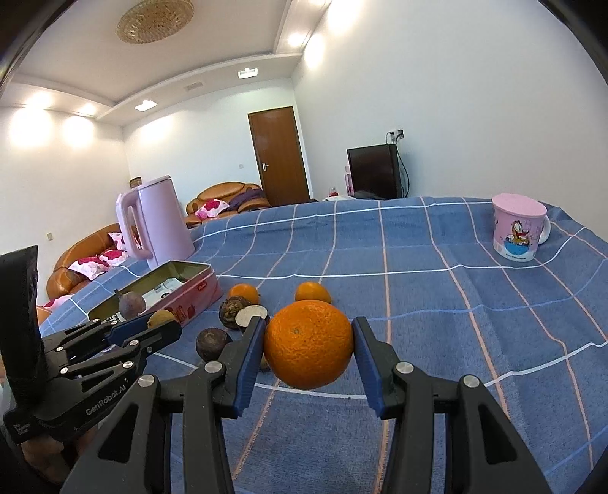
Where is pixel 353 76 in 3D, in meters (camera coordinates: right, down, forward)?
(0.453, -1.765, 1.679)

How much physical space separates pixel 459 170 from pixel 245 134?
391.1cm

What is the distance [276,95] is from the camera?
367.3 centimetres

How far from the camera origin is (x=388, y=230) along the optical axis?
40.4 centimetres

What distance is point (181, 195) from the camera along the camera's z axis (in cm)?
387.8

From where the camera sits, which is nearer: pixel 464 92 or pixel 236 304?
pixel 236 304

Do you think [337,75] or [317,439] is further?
[337,75]

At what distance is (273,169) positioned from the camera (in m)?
4.199

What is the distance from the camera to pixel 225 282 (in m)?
0.367

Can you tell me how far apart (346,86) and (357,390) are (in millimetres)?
2602

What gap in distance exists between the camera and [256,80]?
3418 mm

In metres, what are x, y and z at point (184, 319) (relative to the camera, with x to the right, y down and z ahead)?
(-0.160, 0.076, 0.271)

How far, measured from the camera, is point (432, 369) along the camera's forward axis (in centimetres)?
15.1

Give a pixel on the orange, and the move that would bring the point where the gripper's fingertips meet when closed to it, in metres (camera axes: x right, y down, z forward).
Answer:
(307,344), offset (0.000, 0.000, -0.031)

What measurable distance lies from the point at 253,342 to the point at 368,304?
0.180 m

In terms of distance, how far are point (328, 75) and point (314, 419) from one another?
3.114 metres

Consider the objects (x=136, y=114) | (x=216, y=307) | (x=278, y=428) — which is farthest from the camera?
(x=136, y=114)

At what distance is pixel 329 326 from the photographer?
103mm
